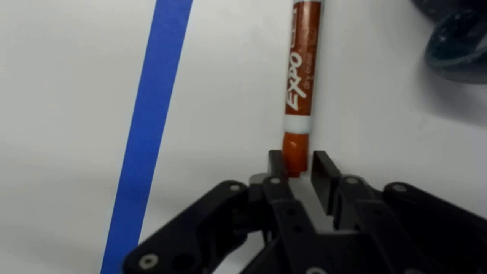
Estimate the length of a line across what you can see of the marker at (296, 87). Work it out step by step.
True size ≈ 1.6 cm
Edges: (286, 87), (313, 89)
Size in the image = sqrt((313 - 286)^2 + (89 - 87)^2) = 27 px
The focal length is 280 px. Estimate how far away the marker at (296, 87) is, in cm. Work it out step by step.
Depth = focal length * true size / size in the image = 280 * 1.6 / 27 = 16.6 cm
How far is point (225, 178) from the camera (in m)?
0.192
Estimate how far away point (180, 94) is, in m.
0.188
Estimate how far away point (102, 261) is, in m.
0.211
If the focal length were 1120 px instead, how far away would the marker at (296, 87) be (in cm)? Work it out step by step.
Depth = focal length * true size / size in the image = 1120 * 1.6 / 27 = 66.4 cm
